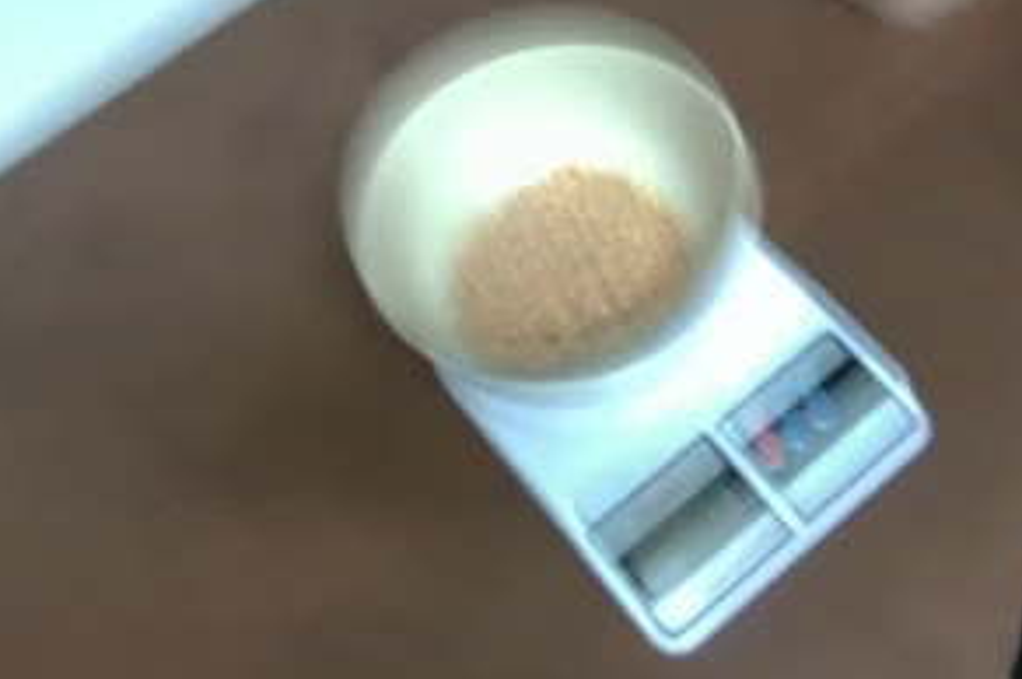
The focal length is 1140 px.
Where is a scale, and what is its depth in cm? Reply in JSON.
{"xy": [764, 484], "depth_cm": 48.2}
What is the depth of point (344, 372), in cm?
56.7
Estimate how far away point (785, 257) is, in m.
0.56
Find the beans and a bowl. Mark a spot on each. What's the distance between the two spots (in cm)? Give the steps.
Beans: at (572, 260), depth ≈ 52.4 cm
Bowl: at (411, 138), depth ≈ 51.3 cm
Offset across the image ≈ 9.2 cm
Depth offset = 52.4 - 51.3 = 1.1 cm
Distance = √(offset across the image² + depth offset²) = √(9.2² + 1.1²) = 9.3 cm
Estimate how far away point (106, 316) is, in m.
0.61
